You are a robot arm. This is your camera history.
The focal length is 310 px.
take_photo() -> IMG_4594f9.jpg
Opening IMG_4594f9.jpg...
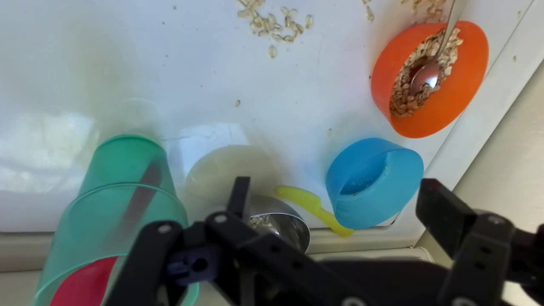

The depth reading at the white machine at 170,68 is 0.254 metres.
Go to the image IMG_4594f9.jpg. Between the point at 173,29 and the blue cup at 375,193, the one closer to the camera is the point at 173,29.
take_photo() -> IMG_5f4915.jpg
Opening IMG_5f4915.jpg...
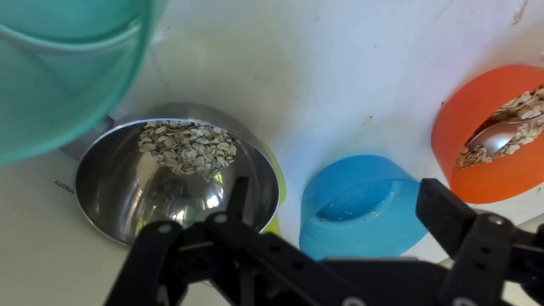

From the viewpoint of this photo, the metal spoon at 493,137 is 0.273 metres away.
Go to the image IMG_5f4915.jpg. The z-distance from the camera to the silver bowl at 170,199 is 0.255 metres.
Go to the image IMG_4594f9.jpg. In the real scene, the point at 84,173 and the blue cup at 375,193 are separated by 0.336 metres, point to point.
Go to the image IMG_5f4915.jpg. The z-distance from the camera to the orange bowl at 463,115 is 0.227 metres.
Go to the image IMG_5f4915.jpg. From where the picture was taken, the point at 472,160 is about 0.286 metres away.
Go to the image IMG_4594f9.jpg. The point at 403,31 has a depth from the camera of 0.304 metres.
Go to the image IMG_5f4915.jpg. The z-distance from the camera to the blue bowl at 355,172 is 0.247 metres.
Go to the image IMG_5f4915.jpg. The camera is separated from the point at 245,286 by 0.097 metres.
